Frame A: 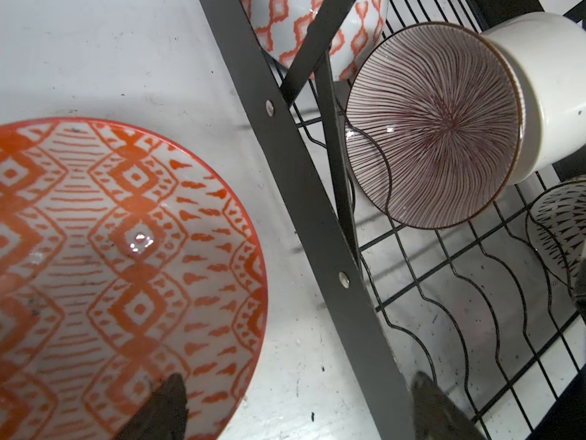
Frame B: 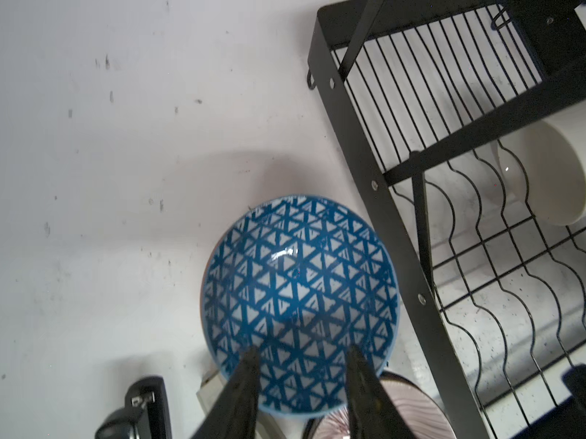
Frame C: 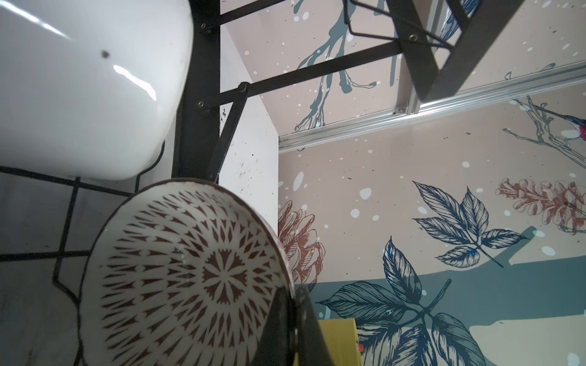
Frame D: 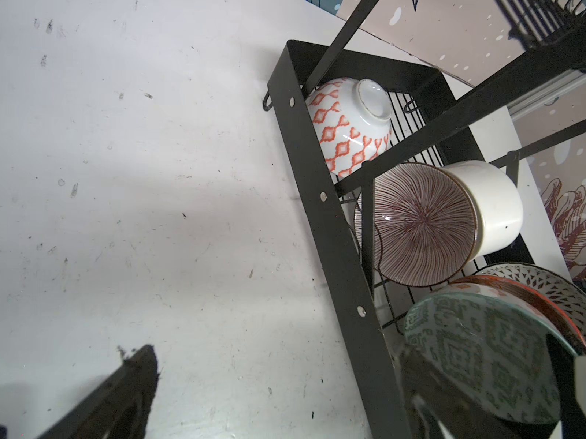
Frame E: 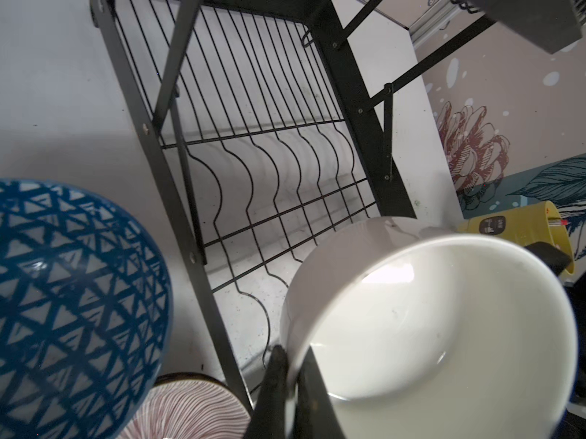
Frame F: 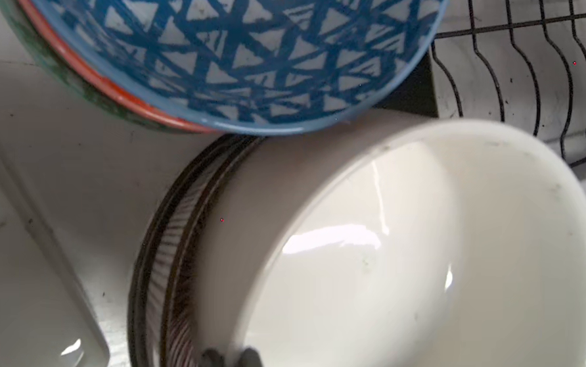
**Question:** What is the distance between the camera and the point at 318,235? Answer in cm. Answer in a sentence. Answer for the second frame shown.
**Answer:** The camera is separated from the point at 318,235 by 17.6 cm.

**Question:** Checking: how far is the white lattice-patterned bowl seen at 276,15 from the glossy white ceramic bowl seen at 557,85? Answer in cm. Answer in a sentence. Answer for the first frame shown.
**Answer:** The direct distance between the white lattice-patterned bowl seen at 276,15 and the glossy white ceramic bowl seen at 557,85 works out to 17.4 cm.

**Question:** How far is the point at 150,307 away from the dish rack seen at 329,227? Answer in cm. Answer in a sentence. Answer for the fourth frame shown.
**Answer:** distance from the point at 150,307 to the dish rack seen at 329,227 is roughly 15.5 cm

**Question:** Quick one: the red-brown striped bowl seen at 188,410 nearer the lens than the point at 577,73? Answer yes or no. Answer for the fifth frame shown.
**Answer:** Yes.

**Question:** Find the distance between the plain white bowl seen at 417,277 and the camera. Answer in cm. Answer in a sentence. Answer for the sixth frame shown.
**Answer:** The plain white bowl seen at 417,277 sits 16.2 cm from the camera.

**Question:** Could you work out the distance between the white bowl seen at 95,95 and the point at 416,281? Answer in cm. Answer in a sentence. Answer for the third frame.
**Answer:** Measured point to point, the white bowl seen at 95,95 and the point at 416,281 are 54.7 cm apart.

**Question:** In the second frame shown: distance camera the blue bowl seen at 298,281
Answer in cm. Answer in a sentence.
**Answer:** Along the camera's viewing axis, the blue bowl seen at 298,281 is 17.6 cm out.

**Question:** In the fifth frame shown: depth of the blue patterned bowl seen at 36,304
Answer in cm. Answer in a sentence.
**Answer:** The blue patterned bowl seen at 36,304 appears at a camera distance of 13.3 cm.

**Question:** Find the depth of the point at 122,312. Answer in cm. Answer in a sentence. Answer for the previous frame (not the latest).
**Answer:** Looking through the camera, the point at 122,312 is about 14.3 cm away.

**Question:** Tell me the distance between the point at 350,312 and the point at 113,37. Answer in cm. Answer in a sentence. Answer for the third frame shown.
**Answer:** The distance from the point at 350,312 to the point at 113,37 is 53.0 cm.

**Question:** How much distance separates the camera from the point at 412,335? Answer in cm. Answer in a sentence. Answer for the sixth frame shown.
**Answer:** In camera coordinates, the point at 412,335 has a depth of 16.4 cm.

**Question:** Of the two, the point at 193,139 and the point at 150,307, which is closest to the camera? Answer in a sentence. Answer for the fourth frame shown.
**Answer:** Between the point at 193,139 and the point at 150,307, the one closer to the camera is the point at 150,307.

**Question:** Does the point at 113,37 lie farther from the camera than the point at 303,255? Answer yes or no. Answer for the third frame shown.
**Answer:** No.

